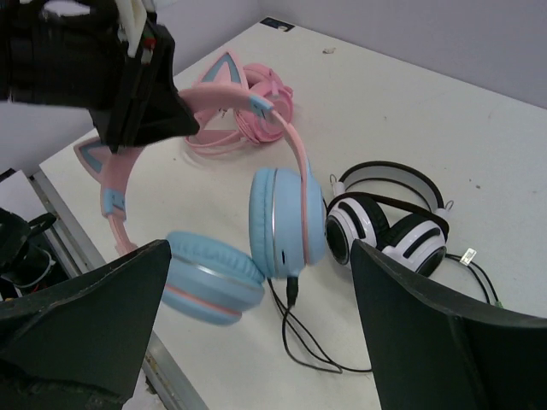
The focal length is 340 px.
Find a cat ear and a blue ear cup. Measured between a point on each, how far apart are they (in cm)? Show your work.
Cat ear: pixel (226, 70), depth ≈ 30.4 cm
Blue ear cup: pixel (214, 284), depth ≈ 22.7 cm
Offset across the image ≈ 17.8 cm
Depth offset = 30.4 - 22.7 = 7.7 cm
Straight-line distance = √(offset across the image² + depth offset²) = √(17.8² + 7.7²) = 19.4 cm
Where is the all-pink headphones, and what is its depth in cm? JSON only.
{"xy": [261, 79], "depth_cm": 59.1}
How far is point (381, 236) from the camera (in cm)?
38.7
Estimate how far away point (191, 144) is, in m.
0.609
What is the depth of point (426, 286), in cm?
9.3
